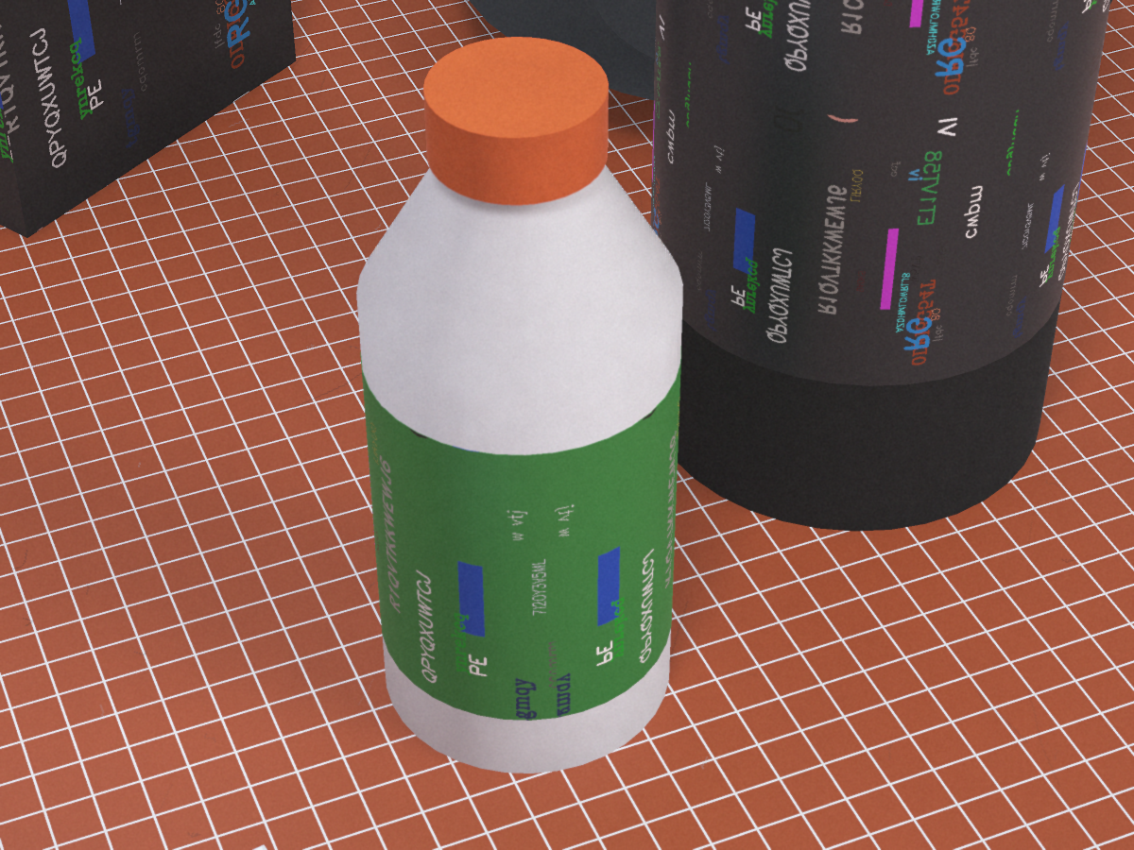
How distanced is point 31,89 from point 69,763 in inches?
7.18

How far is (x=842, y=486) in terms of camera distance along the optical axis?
50.0 centimetres

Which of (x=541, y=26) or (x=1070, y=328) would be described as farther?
(x=541, y=26)

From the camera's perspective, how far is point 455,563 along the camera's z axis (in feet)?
1.39

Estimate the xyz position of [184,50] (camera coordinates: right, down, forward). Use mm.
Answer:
(-96, -95, 607)

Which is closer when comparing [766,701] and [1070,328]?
[766,701]

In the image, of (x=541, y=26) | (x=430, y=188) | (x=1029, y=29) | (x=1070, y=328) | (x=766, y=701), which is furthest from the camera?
(x=541, y=26)

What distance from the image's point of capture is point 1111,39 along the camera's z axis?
65.5 cm

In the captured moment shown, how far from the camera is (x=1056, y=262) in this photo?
48.7cm

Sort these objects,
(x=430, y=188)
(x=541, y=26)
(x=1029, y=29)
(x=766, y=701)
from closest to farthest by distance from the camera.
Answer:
(x=430, y=188) → (x=1029, y=29) → (x=766, y=701) → (x=541, y=26)

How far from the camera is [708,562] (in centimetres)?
50.1

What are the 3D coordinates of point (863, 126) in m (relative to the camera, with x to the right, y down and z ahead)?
(0.054, -0.055, 0.442)

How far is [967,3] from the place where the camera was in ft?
1.40

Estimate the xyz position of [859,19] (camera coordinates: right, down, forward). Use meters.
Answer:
(0.052, -0.072, 0.427)

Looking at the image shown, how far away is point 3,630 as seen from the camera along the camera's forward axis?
486 mm

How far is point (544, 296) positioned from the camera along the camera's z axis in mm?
393

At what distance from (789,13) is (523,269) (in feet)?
0.26

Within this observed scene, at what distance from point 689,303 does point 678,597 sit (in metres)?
0.06

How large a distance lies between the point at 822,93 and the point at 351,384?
0.15 m

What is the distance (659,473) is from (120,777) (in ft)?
0.40

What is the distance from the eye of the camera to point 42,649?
0.48m

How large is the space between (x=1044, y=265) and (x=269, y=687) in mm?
176

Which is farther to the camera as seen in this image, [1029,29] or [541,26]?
[541,26]
